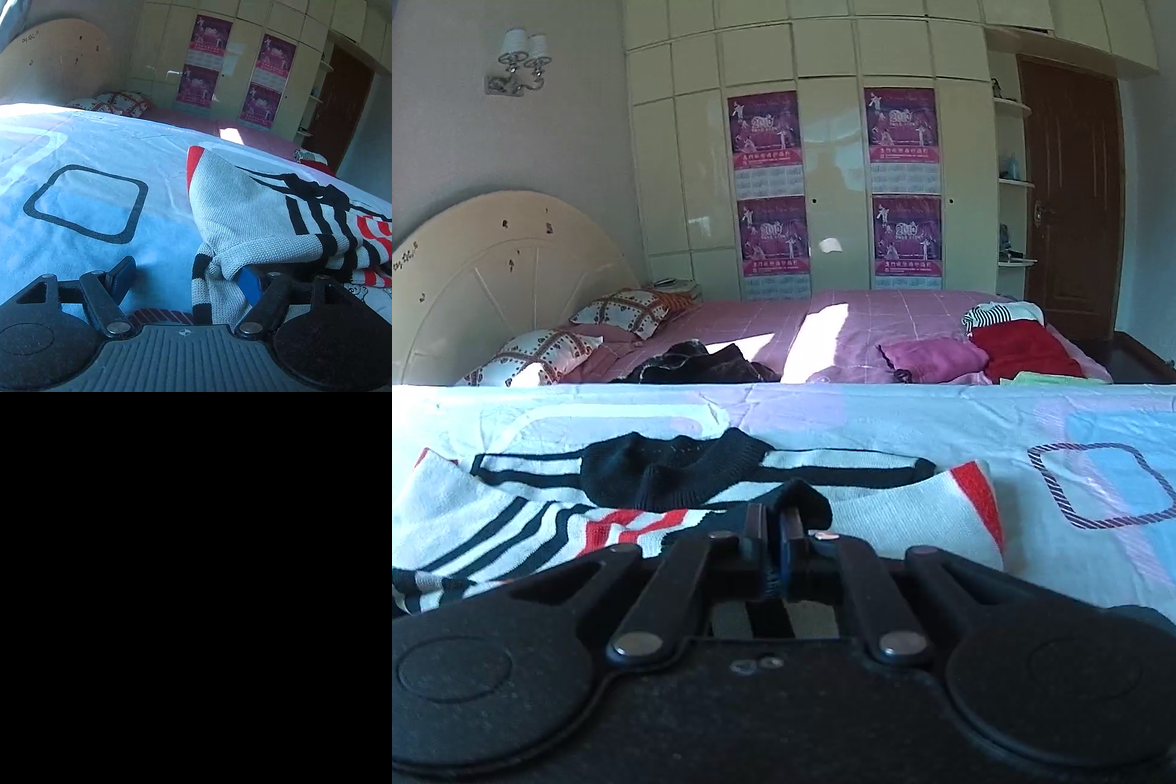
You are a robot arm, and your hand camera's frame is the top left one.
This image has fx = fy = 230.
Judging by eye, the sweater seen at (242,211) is 9 in from the camera.
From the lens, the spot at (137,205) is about 8 in away.
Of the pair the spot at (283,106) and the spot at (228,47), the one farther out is the spot at (283,106).
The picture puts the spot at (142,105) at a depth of 62 in.
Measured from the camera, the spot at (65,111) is 16 in away.
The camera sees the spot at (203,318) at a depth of 5 in.
